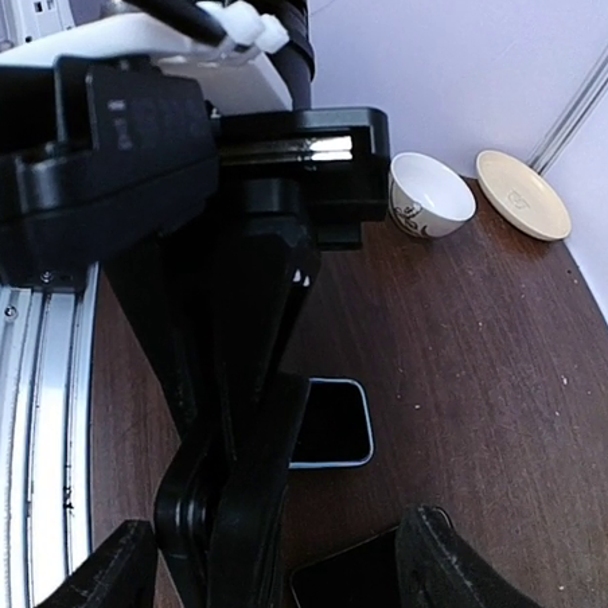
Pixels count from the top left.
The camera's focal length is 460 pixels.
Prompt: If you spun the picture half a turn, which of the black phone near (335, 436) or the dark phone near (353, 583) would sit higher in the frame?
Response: the dark phone

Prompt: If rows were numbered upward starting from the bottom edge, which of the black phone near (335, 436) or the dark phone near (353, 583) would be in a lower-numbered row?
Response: the dark phone

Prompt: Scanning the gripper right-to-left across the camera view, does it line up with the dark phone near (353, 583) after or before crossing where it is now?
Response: before

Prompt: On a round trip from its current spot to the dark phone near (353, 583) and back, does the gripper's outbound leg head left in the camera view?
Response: no

